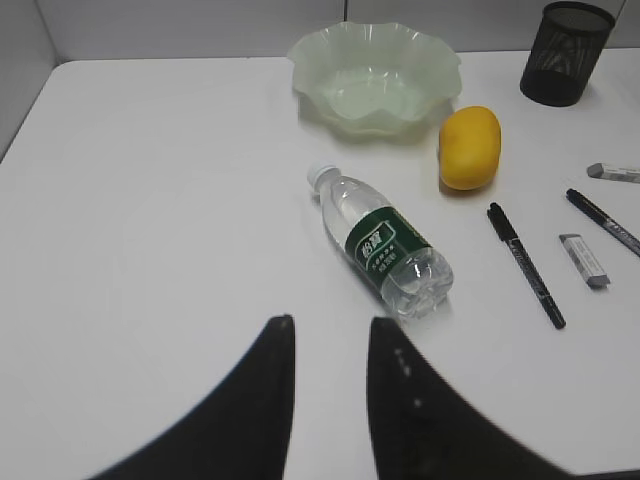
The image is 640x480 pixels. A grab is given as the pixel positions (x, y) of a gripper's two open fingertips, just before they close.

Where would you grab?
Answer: [[429, 150], [507, 158]]

